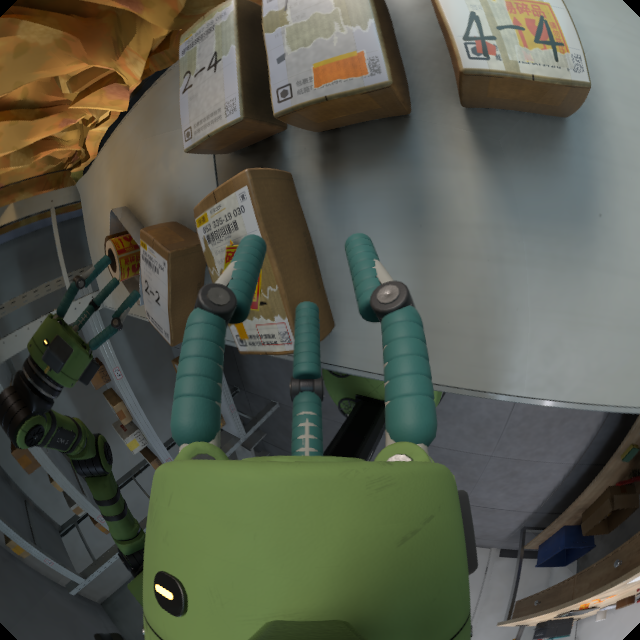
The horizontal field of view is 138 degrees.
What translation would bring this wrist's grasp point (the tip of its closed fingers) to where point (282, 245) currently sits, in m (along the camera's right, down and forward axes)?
(-0.020, -0.035, 0.057)

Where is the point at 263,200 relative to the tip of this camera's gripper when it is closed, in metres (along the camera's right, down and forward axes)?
(-0.033, -0.066, 0.043)

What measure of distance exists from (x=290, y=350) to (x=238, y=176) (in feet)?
0.450

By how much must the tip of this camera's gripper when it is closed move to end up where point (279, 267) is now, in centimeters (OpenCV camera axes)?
(-2.1, -1.8, 5.4)

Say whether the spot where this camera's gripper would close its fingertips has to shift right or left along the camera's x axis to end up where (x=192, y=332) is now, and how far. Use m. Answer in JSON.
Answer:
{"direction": "left", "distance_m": 0.031}

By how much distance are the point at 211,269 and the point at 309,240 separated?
8.8cm

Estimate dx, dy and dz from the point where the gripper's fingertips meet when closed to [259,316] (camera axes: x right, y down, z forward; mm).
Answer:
(-41, 16, 78)

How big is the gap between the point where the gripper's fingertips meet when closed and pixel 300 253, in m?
0.081

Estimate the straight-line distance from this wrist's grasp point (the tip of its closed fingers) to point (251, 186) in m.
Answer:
0.091

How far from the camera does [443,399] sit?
1.172 meters

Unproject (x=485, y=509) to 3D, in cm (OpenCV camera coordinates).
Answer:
(118.7, 135.9, 129.8)

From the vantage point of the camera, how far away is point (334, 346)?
10.05 inches

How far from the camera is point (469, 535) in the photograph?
0.201ft

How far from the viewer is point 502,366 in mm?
178

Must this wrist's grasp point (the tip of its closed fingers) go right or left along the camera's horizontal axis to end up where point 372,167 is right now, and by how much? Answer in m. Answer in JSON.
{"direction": "right", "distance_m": 0.045}

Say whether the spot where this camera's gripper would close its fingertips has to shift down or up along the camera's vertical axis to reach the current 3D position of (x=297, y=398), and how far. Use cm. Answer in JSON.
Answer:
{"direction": "down", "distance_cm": 5.5}

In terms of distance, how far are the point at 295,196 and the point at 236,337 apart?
134 mm

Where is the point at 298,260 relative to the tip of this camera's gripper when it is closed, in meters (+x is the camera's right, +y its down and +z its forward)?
(-0.010, -0.027, 0.071)

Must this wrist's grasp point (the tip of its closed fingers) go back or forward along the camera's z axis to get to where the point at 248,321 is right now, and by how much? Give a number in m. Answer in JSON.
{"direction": "forward", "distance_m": 0.087}

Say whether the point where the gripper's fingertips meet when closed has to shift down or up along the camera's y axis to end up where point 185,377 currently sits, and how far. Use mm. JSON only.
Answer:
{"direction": "down", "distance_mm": 34}
